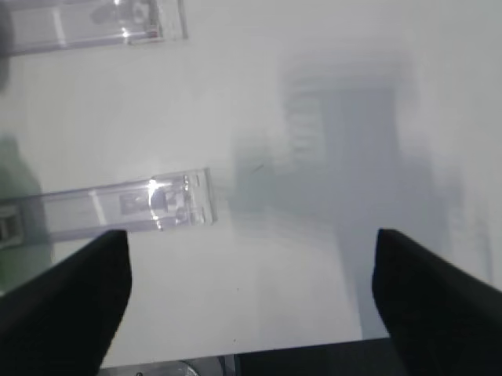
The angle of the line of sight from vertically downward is 8°.
